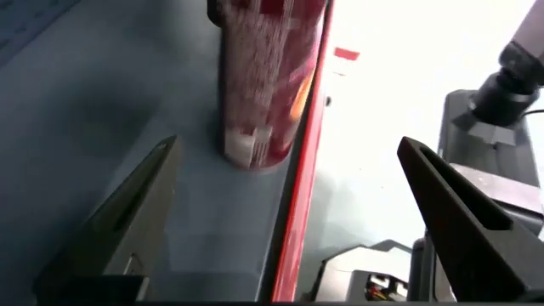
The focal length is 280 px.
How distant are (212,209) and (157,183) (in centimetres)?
12.7

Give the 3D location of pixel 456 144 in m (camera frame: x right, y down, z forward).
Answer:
(0.342, -0.027, 0.503)

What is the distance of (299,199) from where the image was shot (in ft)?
0.775

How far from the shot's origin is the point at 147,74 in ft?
0.938

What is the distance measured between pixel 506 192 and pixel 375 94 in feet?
4.249

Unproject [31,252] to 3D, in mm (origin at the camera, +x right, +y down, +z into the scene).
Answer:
(-162, 64, 190)

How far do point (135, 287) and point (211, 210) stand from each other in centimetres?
15.8

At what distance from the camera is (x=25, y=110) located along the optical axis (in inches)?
9.76

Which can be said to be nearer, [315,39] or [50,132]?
[315,39]

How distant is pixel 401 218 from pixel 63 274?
4.204 feet

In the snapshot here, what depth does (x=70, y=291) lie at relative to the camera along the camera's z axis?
0.061 m

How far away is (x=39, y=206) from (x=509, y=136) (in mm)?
678

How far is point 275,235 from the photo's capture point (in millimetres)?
216

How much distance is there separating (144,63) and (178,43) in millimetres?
48

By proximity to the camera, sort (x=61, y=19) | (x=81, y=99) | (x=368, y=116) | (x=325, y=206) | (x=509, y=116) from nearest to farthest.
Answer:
(x=81, y=99)
(x=61, y=19)
(x=509, y=116)
(x=325, y=206)
(x=368, y=116)

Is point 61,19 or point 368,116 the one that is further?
point 368,116

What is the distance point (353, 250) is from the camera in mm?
923

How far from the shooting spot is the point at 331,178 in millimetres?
1279

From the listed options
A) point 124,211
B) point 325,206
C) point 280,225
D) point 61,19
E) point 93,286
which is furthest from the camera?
point 325,206

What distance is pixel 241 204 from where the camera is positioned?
223 mm

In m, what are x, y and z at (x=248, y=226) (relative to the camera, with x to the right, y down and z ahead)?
(-0.016, 0.052, 0.214)

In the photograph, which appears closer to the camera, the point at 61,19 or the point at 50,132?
the point at 50,132

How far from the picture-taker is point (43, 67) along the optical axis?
10.86 inches
